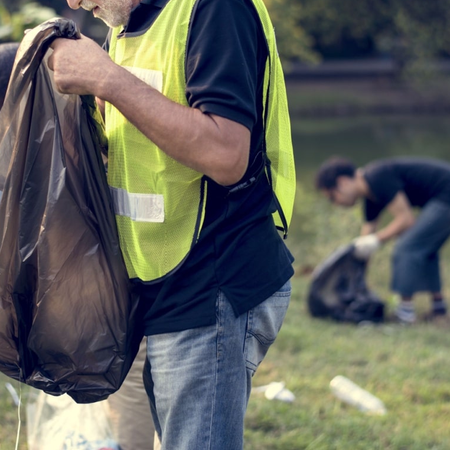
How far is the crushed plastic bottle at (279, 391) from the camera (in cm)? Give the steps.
Edges: (263, 392), (295, 396)
Real span ≈ 13.5 cm
Span in the image = √((295 - 263)² + (396 - 392)²) = 32 px
Focal length ≈ 870 px
Distance from the camera = focal length · real span / span in the image = 870 · 13.5 / 32 = 367.0 cm
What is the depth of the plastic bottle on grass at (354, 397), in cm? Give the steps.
Edges: (330, 380), (384, 414)
Real span ≈ 28.2 cm
Span in the image = √((384 - 330)² + (414 - 380)²) = 64 px
Distance from the camera = focal length · real span / span in the image = 870 · 28.2 / 64 = 383.3 cm
